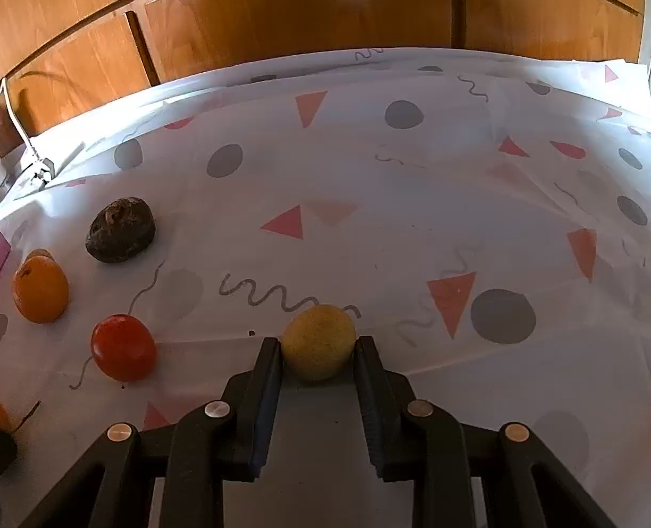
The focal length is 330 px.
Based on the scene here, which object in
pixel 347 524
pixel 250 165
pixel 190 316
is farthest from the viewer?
pixel 250 165

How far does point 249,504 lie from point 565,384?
127mm

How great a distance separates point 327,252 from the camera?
16.1cm

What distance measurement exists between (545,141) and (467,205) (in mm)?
131

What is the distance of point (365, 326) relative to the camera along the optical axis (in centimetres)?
13.2

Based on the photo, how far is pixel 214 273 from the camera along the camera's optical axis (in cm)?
16.0

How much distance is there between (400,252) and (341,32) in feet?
1.00

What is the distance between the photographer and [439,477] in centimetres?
5.4

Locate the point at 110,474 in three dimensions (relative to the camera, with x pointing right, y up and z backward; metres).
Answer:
(-0.046, -0.046, -0.048)

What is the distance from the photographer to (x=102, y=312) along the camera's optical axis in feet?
0.48

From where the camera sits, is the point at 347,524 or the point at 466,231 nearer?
the point at 347,524

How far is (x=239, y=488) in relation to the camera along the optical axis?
91 mm

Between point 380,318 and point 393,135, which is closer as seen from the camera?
point 380,318

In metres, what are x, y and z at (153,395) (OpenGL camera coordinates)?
(-0.071, -0.055, -0.116)

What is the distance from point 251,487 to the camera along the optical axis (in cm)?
9.1

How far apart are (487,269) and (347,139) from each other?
5.27 inches

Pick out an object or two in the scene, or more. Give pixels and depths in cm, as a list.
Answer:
- tomato (123, 347): 10.9 cm
- dark fruit (120, 230): 16.2 cm
- small yellow round fruit (319, 342): 11.0 cm

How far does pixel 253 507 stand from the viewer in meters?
0.09
